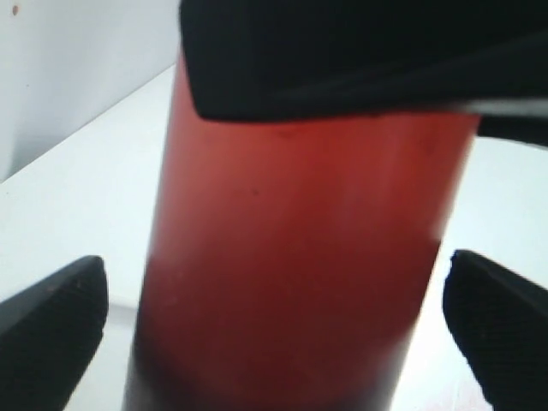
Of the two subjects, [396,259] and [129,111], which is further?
[129,111]

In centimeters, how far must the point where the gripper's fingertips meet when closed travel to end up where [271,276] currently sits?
4.2

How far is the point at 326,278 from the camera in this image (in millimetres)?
80

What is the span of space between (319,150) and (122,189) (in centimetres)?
36.6

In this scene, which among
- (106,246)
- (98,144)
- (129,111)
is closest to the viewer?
(106,246)

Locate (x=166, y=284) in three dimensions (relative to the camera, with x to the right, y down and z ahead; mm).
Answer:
(-23, 21, 91)

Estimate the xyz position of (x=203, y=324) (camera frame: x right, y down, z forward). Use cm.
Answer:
(-1.4, 2.8, 8.6)

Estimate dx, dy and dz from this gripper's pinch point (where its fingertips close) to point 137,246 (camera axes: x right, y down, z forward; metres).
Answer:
(-0.114, 0.018, 0.234)

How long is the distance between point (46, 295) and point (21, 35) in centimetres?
37.4

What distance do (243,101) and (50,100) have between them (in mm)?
434

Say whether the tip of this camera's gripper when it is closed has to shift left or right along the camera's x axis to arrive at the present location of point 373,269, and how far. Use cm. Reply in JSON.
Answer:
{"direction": "right", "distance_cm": 1.8}

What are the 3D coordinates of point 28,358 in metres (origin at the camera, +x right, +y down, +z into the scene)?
(-0.049, 0.034, 0.085)

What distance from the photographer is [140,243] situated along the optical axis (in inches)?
14.01

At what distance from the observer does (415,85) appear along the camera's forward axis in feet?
0.218

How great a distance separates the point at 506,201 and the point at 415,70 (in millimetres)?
387

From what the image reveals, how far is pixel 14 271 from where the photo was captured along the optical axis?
331 millimetres

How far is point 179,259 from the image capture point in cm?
8.7

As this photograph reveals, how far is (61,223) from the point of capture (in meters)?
0.371

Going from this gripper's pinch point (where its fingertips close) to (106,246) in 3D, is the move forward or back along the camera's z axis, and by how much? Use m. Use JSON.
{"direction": "forward", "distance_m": 0.233}

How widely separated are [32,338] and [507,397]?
0.103 meters

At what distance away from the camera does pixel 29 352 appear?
0.280ft

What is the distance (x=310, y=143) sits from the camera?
0.238ft

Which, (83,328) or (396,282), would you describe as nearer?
(396,282)

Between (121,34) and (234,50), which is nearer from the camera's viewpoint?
(234,50)

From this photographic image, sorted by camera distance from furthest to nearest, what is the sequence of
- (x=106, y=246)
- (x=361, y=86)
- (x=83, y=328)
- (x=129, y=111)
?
(x=129, y=111), (x=106, y=246), (x=83, y=328), (x=361, y=86)

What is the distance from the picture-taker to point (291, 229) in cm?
7.7
